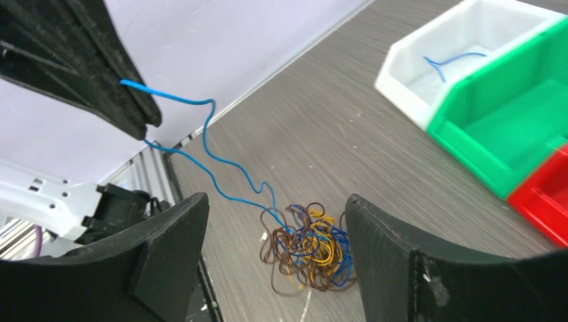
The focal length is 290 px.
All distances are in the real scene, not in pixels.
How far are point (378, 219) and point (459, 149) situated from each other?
0.933 ft

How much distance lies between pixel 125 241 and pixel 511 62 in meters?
0.41

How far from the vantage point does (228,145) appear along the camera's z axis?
0.57 metres

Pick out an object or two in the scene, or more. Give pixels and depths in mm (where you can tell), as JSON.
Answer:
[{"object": "white bin", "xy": [402, 84]}, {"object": "counter", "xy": [334, 134], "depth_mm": 472}]

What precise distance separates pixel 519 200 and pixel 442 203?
76 millimetres

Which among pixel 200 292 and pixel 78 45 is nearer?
pixel 78 45

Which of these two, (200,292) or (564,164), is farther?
(200,292)

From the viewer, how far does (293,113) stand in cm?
54.5

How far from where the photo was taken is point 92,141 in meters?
0.64

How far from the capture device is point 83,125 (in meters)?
0.60

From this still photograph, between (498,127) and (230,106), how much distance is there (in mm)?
505

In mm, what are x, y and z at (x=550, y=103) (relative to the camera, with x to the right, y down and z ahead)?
(328, -74, 348)

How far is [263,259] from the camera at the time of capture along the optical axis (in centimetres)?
39.8

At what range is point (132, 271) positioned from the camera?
7.4cm

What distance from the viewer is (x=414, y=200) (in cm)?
35.5

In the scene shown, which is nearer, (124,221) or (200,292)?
(124,221)

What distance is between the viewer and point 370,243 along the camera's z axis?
109 millimetres

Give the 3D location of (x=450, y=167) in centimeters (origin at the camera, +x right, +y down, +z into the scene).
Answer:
(21.2, 0.3, 35.9)
